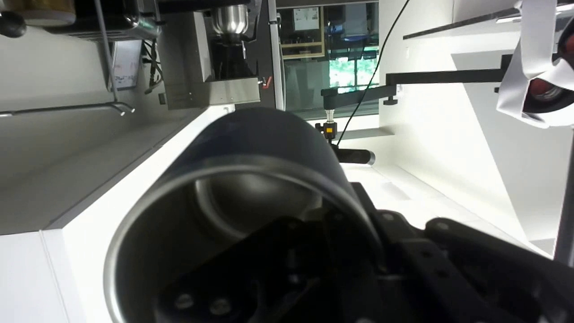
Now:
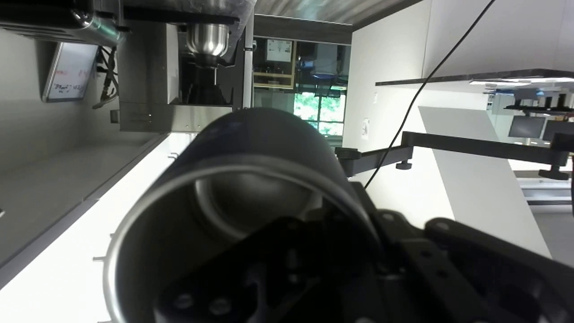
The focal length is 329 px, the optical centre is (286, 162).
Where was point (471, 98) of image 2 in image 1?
[506, 38]
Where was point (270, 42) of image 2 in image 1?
[296, 11]
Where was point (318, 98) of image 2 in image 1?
[353, 61]
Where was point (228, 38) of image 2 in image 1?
[247, 16]
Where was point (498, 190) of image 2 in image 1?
[543, 130]
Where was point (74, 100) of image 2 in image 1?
[130, 88]
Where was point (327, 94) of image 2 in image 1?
[361, 56]
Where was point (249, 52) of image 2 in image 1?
[274, 25]
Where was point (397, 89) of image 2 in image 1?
[427, 39]
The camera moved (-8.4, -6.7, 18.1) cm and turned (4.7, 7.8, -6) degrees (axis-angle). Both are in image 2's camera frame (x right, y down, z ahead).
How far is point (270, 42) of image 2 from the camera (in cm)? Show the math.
Same point in image 1: (296, 11)
Lens distortion: small
Without the rotation = (296, 11) rotated by (-4.7, -7.8, 6) degrees = (265, 42)
Disparity in x = 265 - 270 = -5 px, too small to triangulate
Depth by eye: about 531.1 cm
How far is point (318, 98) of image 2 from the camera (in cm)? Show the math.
Same point in image 1: (353, 61)
Lens distortion: small
Without the rotation = (353, 61) rotated by (-4.7, -7.8, 6) degrees = (315, 96)
Disparity in x = 315 - 318 = -3 px, too small to triangulate
Depth by eye: about 536.7 cm
